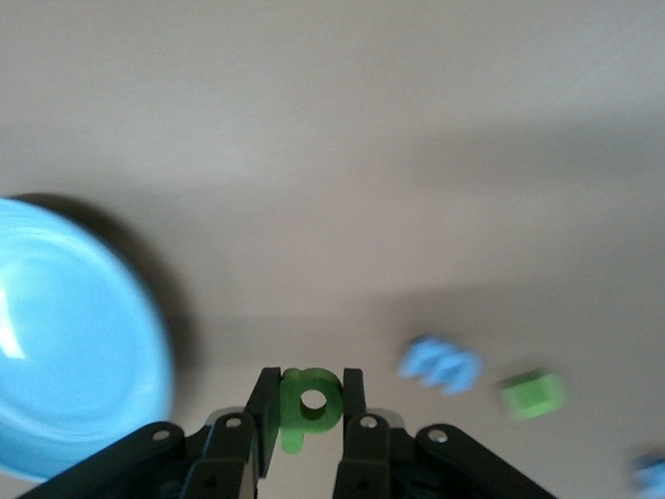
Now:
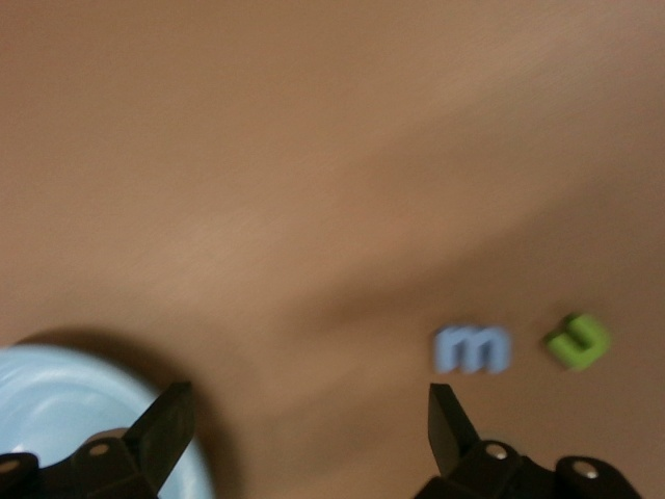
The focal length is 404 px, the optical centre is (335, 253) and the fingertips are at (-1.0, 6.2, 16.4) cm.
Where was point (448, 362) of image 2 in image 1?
[412, 369]
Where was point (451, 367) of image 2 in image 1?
[412, 374]
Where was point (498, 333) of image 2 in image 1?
[473, 360]
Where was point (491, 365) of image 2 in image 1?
[449, 385]
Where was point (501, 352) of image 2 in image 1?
[465, 378]
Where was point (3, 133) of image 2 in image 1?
out of view
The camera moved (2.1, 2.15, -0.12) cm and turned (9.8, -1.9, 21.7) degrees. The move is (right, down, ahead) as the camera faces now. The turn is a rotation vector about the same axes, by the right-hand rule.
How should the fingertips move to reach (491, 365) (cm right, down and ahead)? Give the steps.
Same point in image 1: (449, 385)
Lens distortion: small
With the camera's turn undone = (449, 385) rotated by (-9.8, 1.9, -21.7) degrees = (529, 407)
Disparity in y = 407 - 365 = 42 px
Pixels from centre = 407 - 253 = 154 px
Depth = (focal length * move down - pixels from centre * move ahead) / disparity = (404 * 2.15 - 154 * (-0.12)) / 42 = (868.6 - (-18.48)) / 42 = 887.08 / 42 = 21.1 cm
Right of the camera = (x - centre x) * depth / focal length = (491 - 335) * 21.1 / 404 = 8.1 cm
Down from the camera = (y - centre y) * depth / focal length = (365 - 253) * 21.1 / 404 = 5.8 cm
Offset = (right, down, depth) - fingertips = (8.1, 5.8, 21.1) - (-1.0, 6.2, 16.4) = (9.1, -0.4, 4.7) cm
Between the fingers? no
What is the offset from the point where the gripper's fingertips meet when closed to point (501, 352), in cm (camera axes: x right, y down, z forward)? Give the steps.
Same point in image 1: (465, 378)
Lens distortion: small
With the camera's turn undone = (465, 378) rotated by (-9.8, 1.9, -21.7) degrees = (541, 393)
Disparity in y = 393 - 352 = 41 px
Pixels from centre = 393 - 253 = 140 px
Depth = (focal length * move down - pixels from centre * move ahead) / disparity = (404 * 2.15 - 140 * (-0.12)) / 41 = (868.6 - (-16.8)) / 41 = 885.4 / 41 = 21.6 cm
Right of the camera = (x - centre x) * depth / focal length = (501 - 335) * 21.6 / 404 = 8.9 cm
Down from the camera = (y - centre y) * depth / focal length = (352 - 253) * 21.6 / 404 = 5.3 cm
Offset = (right, down, depth) - fingertips = (8.9, 5.3, 21.6) - (-1.0, 6.2, 16.4) = (9.9, -0.9, 5.2) cm
Between the fingers? no
